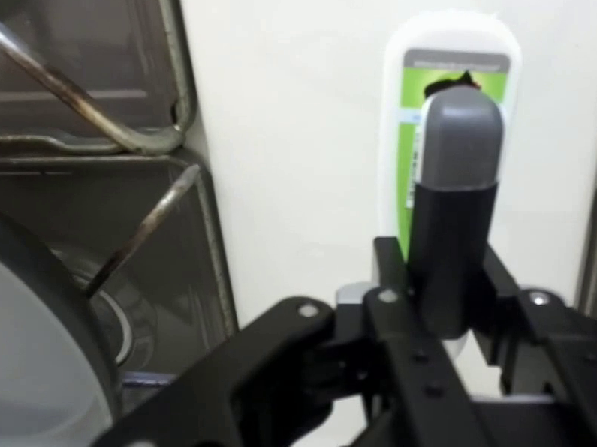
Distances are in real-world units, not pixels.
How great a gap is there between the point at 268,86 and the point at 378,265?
110 millimetres

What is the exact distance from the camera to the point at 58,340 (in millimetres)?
212

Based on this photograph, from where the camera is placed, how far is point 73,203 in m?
0.297

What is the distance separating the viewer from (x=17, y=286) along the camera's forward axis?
0.201m

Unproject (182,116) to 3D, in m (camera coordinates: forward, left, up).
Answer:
(0.243, 0.050, 0.047)

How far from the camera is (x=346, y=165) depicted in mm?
241

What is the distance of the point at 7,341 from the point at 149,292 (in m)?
0.072

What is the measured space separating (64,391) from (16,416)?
4.4cm

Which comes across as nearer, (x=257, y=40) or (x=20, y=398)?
(x=257, y=40)

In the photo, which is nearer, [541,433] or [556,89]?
[541,433]

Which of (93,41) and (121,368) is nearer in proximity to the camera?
(93,41)

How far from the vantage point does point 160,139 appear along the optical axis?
0.228 m

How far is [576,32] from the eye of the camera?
19.9 cm

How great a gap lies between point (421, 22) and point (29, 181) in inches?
8.36

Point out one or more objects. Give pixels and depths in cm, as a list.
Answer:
- burner grates (70, 101): 21.1 cm

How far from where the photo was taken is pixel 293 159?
0.801 ft

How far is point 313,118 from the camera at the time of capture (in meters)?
0.234

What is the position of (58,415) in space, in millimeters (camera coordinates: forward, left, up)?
(301, 127, -102)
